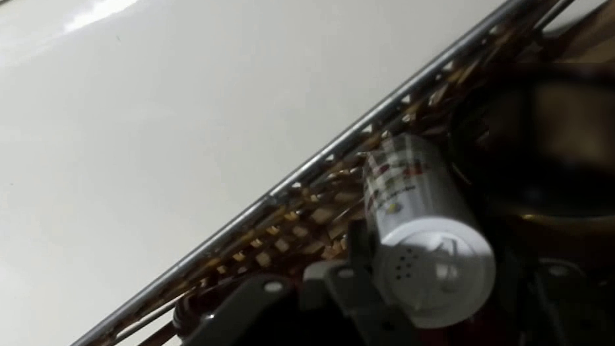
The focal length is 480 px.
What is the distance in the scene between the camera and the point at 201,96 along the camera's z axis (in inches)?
10.53

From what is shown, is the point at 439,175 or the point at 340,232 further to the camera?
the point at 340,232

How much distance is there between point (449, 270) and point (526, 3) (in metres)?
0.088

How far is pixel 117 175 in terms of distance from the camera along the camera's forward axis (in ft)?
0.950

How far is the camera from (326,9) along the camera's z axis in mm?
245

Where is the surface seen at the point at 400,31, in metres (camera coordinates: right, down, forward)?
(0.047, -0.072, 0.245)

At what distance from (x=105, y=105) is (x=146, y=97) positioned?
0.079ft

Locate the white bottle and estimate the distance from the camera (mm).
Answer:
(436, 274), 156 mm

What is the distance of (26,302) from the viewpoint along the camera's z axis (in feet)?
1.086

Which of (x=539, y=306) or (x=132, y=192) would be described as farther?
(x=132, y=192)

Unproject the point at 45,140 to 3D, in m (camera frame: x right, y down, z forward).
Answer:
(-0.147, -0.018, 0.285)

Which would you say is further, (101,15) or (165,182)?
(165,182)

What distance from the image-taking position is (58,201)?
0.982 ft

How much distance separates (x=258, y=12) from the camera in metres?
0.248

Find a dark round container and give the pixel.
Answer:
(575, 142)

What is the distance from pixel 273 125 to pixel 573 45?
15.3 centimetres

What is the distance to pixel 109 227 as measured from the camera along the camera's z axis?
304 millimetres

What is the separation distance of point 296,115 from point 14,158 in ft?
0.542

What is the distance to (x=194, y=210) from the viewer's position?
295mm
